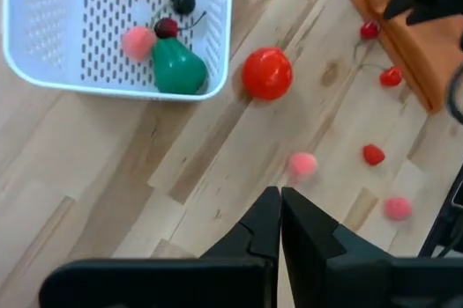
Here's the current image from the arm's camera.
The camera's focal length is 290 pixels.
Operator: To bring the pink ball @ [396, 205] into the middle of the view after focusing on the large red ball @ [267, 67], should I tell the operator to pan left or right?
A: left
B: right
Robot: B
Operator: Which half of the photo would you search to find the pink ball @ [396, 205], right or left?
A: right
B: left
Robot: A
